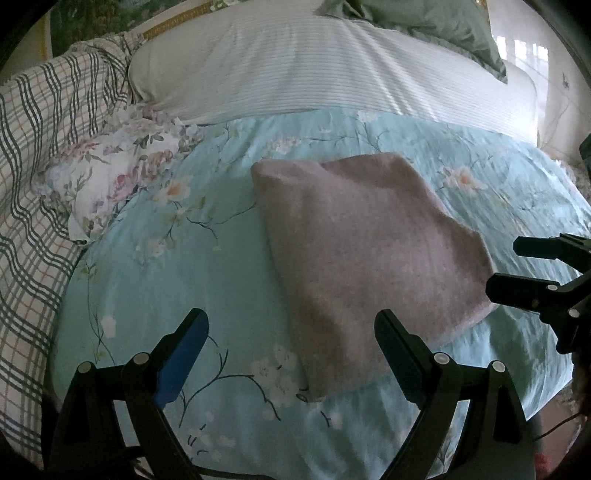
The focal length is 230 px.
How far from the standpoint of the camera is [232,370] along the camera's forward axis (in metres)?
0.179

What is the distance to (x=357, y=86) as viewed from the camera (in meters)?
0.454

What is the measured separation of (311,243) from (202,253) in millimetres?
152

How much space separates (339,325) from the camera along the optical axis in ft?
0.548

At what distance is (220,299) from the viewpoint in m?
0.233

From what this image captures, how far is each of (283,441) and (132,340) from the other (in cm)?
19.4

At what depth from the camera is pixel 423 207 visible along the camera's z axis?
0.235 m

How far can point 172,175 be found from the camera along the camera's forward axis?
1.405ft

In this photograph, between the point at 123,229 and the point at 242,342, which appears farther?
the point at 123,229

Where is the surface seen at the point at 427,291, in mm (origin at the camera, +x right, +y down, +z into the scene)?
(125, 41, 180)

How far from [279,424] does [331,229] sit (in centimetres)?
18.3

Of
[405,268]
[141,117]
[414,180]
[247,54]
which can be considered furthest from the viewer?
[141,117]

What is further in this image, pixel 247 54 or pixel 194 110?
pixel 194 110

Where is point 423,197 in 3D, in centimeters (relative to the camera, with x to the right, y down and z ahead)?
(16.4, -6.2, 24.3)

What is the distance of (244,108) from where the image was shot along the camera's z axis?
1.675ft

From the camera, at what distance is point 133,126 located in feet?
1.389
